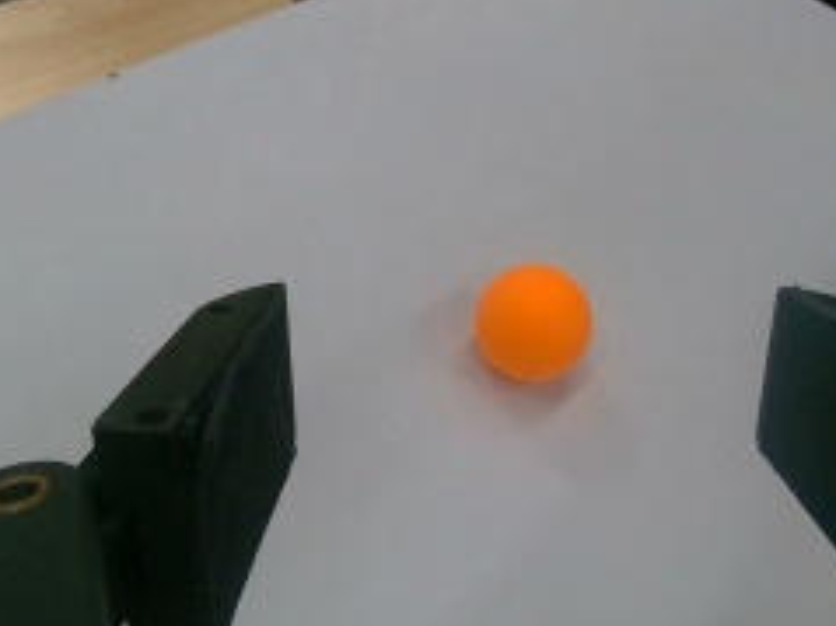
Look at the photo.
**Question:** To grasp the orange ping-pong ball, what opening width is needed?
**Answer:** 1.5 in.

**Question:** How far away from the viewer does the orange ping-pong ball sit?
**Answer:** 9.7 in.

